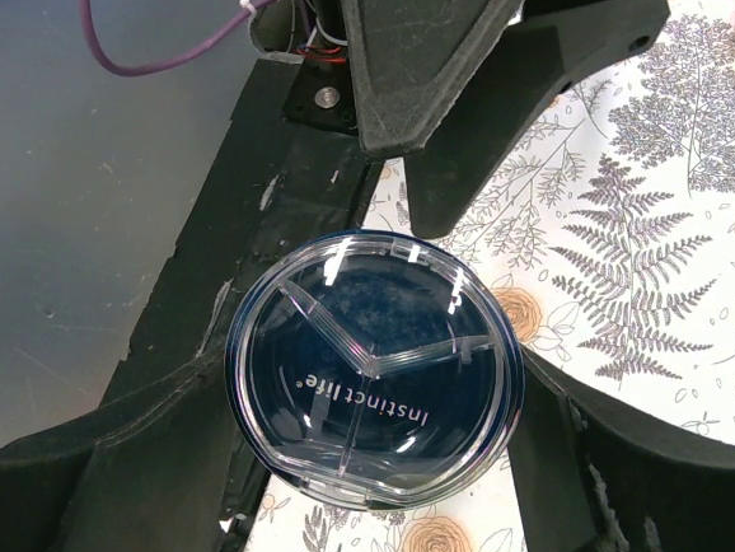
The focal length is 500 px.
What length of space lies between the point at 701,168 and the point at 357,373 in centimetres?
32.6

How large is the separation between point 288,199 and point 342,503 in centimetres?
28.0

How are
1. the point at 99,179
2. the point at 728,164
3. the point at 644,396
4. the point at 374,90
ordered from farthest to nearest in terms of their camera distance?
the point at 99,179 → the point at 728,164 → the point at 644,396 → the point at 374,90

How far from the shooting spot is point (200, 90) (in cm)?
42.7

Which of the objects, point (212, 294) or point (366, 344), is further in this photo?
point (212, 294)

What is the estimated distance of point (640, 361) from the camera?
11.63 inches

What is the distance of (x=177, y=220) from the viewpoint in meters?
0.383

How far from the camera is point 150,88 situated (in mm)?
437

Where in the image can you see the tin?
(374, 397)

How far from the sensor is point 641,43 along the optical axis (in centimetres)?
18.9

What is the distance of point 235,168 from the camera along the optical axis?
0.392 meters

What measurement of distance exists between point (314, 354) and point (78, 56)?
0.480 metres

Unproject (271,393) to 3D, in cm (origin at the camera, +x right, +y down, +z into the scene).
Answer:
(-2.4, 2.9, 12.5)

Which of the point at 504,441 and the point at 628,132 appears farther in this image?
the point at 628,132

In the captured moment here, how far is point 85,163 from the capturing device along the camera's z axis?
0.418 m

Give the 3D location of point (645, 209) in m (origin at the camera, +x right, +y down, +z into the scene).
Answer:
(0.186, -0.045, 0.329)

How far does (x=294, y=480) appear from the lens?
0.413ft

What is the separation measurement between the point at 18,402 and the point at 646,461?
1.333 feet
